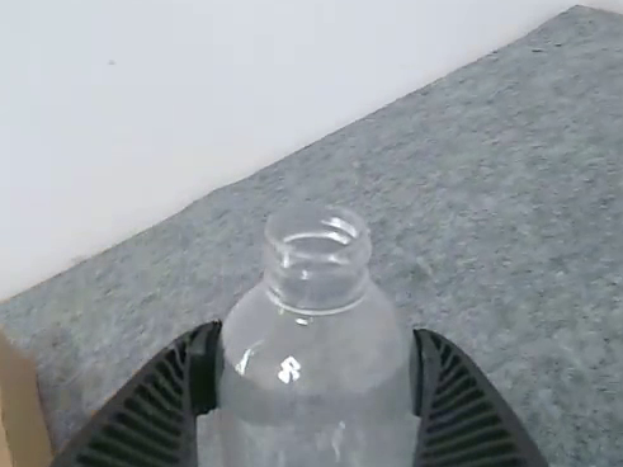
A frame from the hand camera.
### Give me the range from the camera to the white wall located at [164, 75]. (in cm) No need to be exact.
45

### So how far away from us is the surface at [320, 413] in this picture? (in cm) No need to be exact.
12

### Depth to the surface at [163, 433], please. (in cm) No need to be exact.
9

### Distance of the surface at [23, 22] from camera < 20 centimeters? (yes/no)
No.

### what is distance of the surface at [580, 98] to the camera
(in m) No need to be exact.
0.44

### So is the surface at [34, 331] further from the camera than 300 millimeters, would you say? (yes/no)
Yes.

